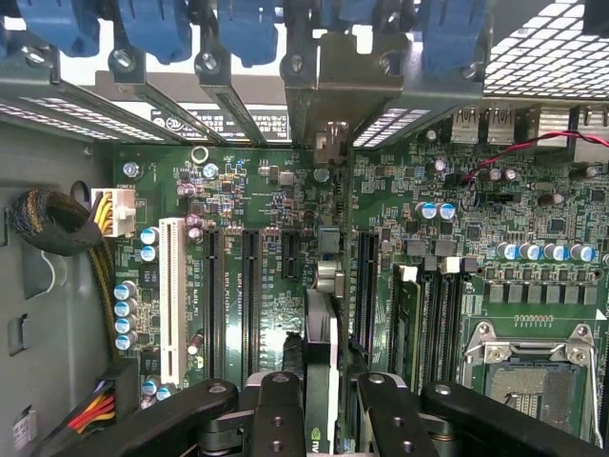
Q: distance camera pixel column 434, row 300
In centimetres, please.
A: Close to 20.3 cm.
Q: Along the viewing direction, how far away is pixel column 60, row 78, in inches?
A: I'd say 3.5 in.
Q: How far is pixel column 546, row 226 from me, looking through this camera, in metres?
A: I'd say 0.202 m.
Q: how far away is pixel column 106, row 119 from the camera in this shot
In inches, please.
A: I'd estimate 5.3 in.
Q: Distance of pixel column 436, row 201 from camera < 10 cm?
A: No.
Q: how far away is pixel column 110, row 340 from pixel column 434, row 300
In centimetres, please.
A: ~17.6 cm
